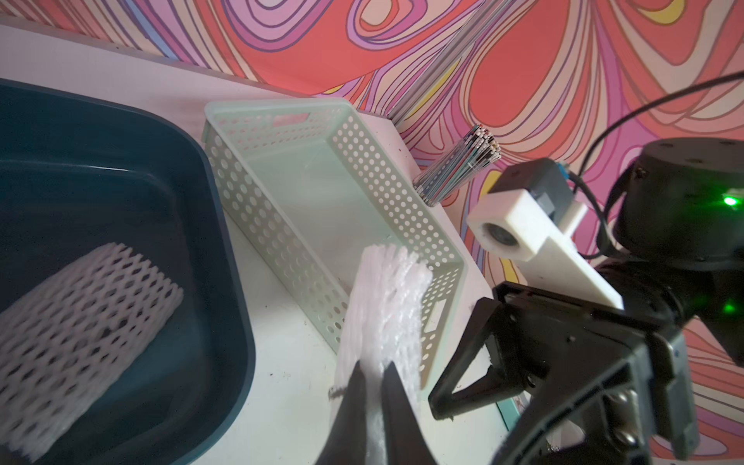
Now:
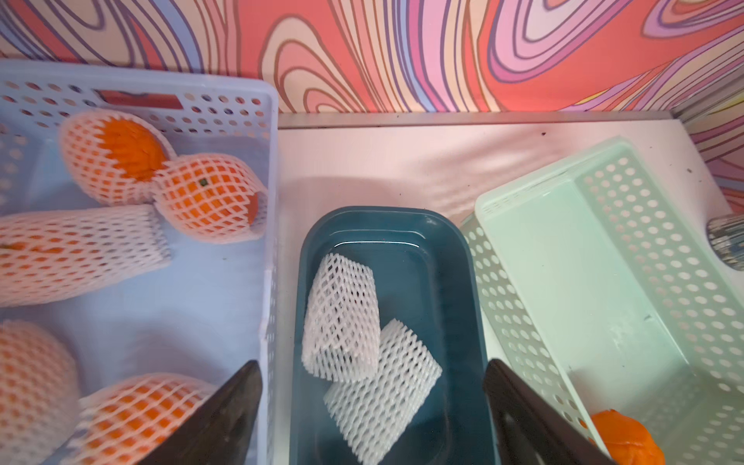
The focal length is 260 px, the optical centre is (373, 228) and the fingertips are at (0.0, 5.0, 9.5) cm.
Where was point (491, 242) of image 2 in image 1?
[231, 149]
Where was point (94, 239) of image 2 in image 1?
out of view
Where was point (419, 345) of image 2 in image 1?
[135, 260]
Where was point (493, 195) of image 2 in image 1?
[226, 105]
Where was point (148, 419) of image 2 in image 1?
out of view
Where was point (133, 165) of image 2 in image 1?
out of view
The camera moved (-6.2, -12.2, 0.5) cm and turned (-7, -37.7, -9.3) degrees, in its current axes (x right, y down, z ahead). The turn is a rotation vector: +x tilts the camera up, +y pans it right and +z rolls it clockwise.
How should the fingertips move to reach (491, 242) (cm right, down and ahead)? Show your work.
In image 1: (231, 149)
Lens distortion: small
With the camera's turn undone = (231, 149) rotated by (7, 37.7, 9.3) degrees = (428, 115)
Parallax in y = 115 − 242 = -127 px
Pixels from centre = 115 − 228 = -113 px
Depth = (focal length × move down − pixels from centre × move ahead) ÷ parallax = (260 × (-12.2) − (-113) × 0.5) ÷ (-127) = (-3172 − (-56.5)) ÷ (-127) = -3115.5 ÷ (-127) = 24.5 cm
Right of the camera = (x − centre x) × depth ÷ focal length = (491 − 373) × 24.5 ÷ 260 = 11.1 cm
Down from the camera = (y − centre y) × depth ÷ focal length = (242 − 228) × 24.5 ÷ 260 = 1.3 cm
From the fingertips = (right, down, depth) − fingertips = (11.1, 1.3, 24.5) − (0.0, 5.0, 9.5) = (11.1, -3.7, 15.0) cm
Between the fingers? no
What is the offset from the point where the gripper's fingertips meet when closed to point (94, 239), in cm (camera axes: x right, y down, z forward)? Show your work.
In image 1: out of view, so can't triangulate
Estimated depth ≈ 21.0 cm
Right of the camera = (x − centre x) × depth ÷ focal length = (94 − 373) × 21.0 ÷ 260 = -22.5 cm
Down from the camera = (y − centre y) × depth ÷ focal length = (239 − 228) × 21.0 ÷ 260 = 0.9 cm
From the fingertips = (right, down, depth) − fingertips = (-22.5, 0.9, 21.0) − (0.0, 5.0, 9.5) = (-22.5, -4.1, 11.5) cm
Between the fingers? no
